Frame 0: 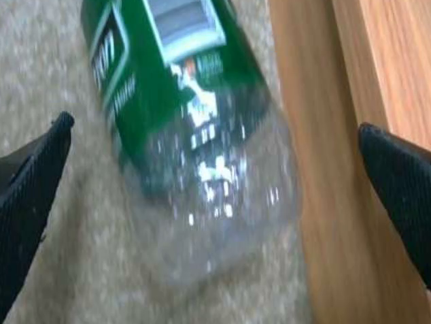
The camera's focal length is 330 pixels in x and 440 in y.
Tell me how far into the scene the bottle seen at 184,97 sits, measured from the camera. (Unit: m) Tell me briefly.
The camera is 0.10 metres from the bottle seen at 184,97.

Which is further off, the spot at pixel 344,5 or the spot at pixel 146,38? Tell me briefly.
The spot at pixel 344,5 is the more distant one.

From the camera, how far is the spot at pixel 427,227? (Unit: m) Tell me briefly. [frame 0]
Looks like 0.09 metres.

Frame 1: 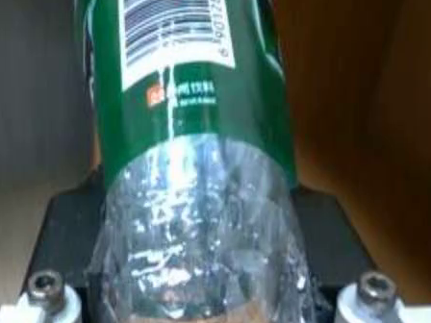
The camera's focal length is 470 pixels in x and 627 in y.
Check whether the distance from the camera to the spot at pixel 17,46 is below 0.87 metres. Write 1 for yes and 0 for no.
1

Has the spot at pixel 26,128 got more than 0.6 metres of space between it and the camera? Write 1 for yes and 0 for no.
0

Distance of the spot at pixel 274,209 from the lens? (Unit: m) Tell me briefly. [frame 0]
0.11 metres from the camera.

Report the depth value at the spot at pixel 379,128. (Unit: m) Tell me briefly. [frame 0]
0.12 metres.

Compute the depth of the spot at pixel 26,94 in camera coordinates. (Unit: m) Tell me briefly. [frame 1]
0.39 metres.

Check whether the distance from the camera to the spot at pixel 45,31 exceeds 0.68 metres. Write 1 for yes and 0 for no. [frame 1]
0

